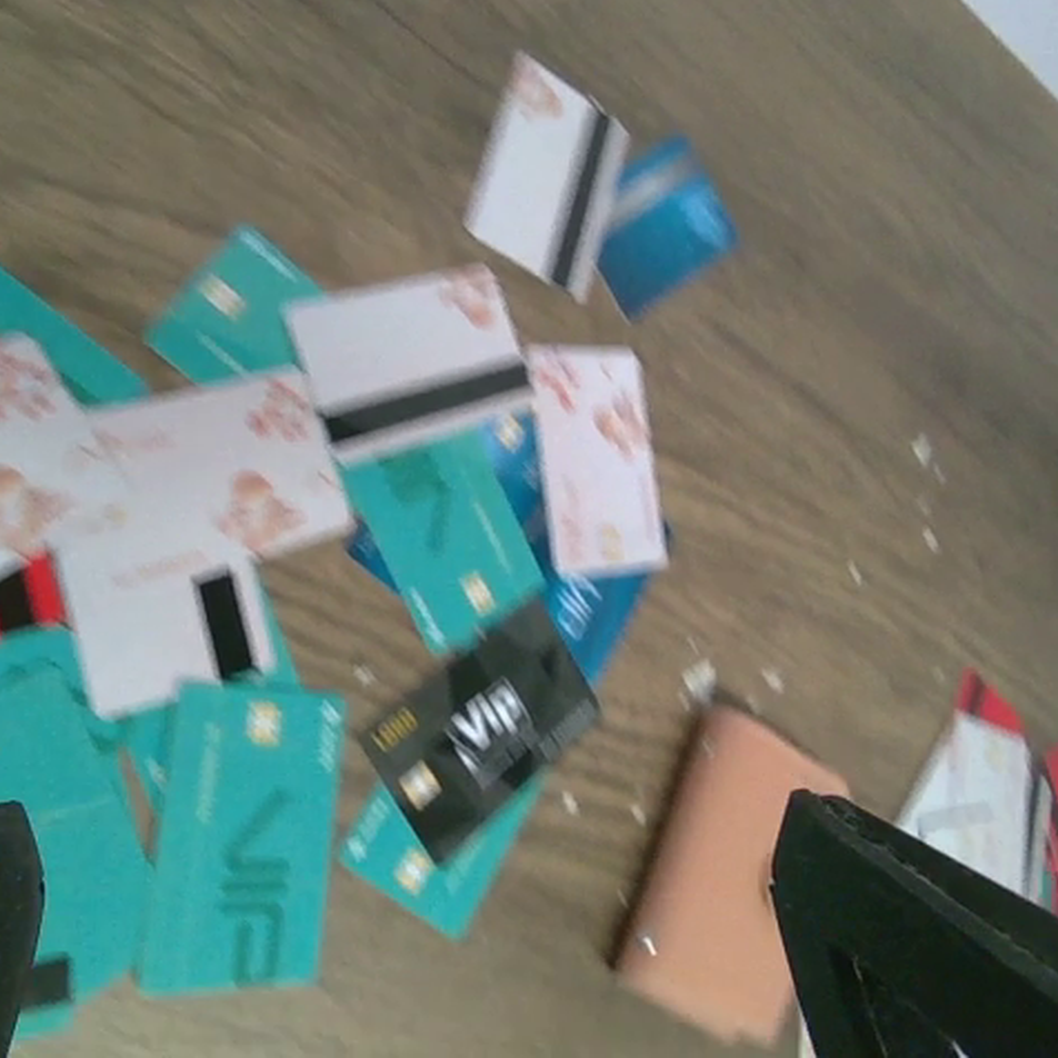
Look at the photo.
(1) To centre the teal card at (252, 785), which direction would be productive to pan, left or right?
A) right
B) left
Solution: B) left
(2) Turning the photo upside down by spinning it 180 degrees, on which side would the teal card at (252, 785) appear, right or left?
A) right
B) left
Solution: A) right
